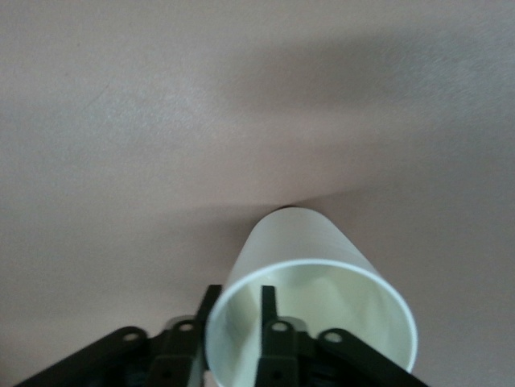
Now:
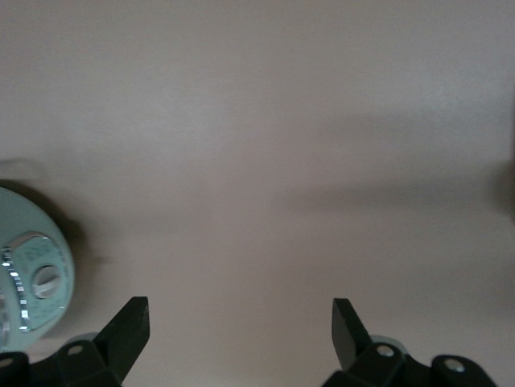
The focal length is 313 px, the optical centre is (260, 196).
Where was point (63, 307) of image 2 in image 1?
out of view
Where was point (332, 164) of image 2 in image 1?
[493, 249]
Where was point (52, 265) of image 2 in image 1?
out of view
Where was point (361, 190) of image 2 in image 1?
out of view
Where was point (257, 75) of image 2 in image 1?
[331, 54]
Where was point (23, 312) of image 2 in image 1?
out of view
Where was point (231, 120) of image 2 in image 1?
[266, 164]
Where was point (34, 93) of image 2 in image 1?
out of view
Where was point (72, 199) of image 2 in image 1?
out of view
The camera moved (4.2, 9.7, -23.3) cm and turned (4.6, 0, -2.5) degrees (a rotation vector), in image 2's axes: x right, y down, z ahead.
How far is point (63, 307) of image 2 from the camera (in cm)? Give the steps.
Match in image 1: out of view, so can't triangulate
Depth ≈ 43.5 cm
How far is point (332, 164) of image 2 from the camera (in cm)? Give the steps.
Match in image 1: (493, 249)
Lens distortion: small
With the camera's turn undone = (493, 249) rotated by (-4.6, 0, 2.5) degrees = (494, 286)
Disparity in x = 494 - 332 = 162 px
Pixels from centre = 494 - 260 = 234 px
Depth = (focal length * move right - pixels from centre * move ahead) / disparity = (313 * 4.2 - 234 * (-23.3)) / 162 = (1314.6 - (-5452.2)) / 162 = 6766.8 / 162 = 41.8 cm
